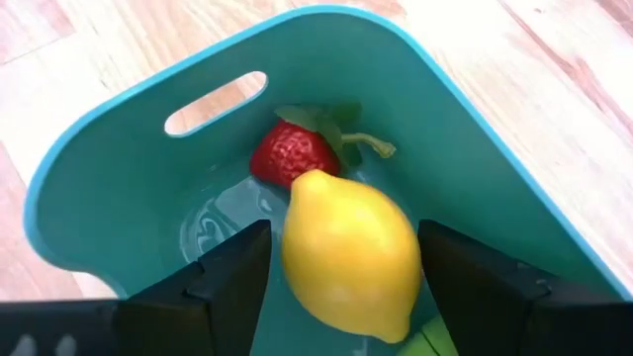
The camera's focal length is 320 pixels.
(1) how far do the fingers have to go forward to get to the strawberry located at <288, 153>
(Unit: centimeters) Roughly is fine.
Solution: 2 centimeters
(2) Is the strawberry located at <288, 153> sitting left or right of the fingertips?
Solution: Left
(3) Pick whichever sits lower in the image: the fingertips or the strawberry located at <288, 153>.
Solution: The fingertips
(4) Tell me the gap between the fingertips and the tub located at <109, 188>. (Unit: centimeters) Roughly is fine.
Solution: 7 centimeters
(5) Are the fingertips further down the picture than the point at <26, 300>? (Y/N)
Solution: N
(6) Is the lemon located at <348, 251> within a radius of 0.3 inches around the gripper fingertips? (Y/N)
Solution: N
